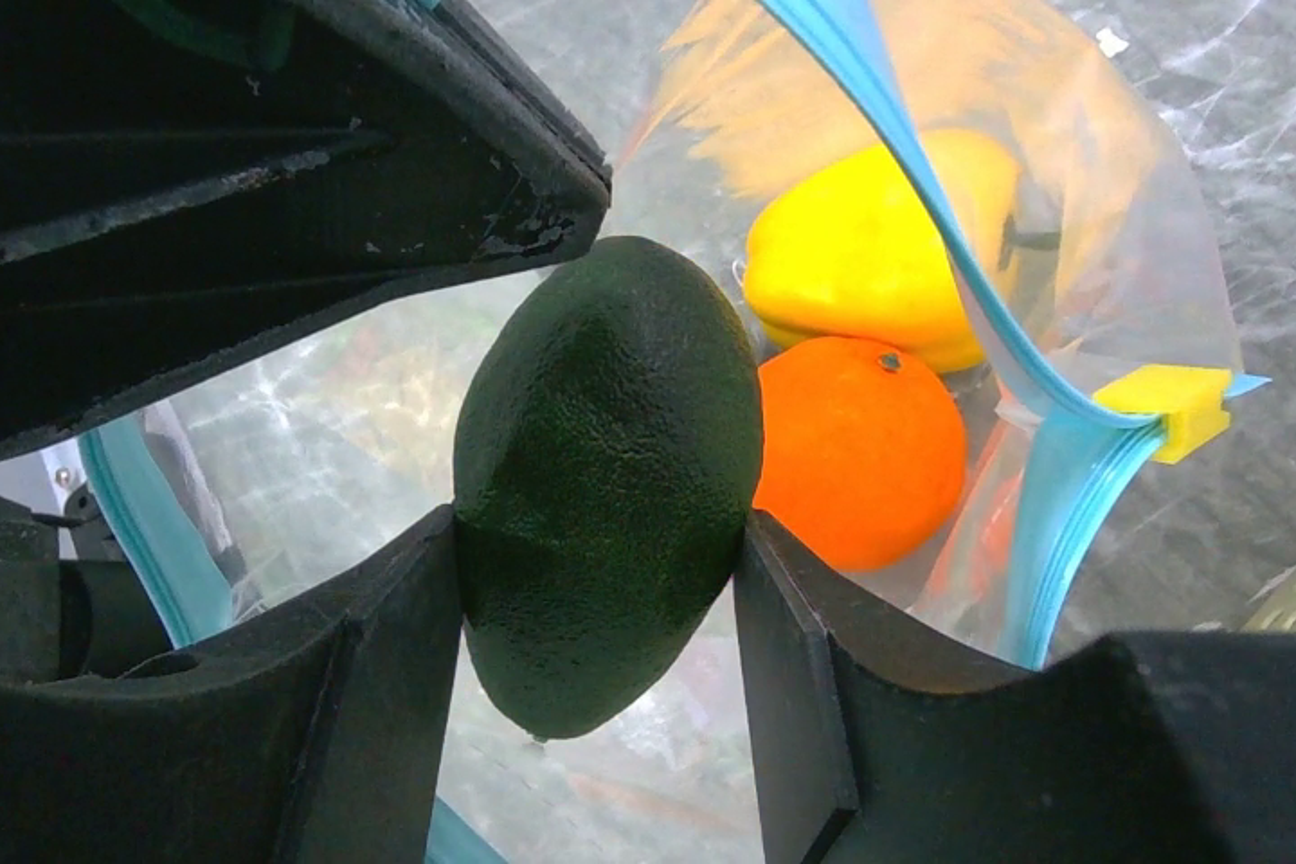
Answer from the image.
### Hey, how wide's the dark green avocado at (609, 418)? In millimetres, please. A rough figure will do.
The dark green avocado at (609, 418): about 51 millimetres.

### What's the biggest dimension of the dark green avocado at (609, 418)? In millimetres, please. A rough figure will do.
I make the dark green avocado at (609, 418) about 85 millimetres.

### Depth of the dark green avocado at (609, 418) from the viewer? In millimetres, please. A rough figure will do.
Approximately 121 millimetres.

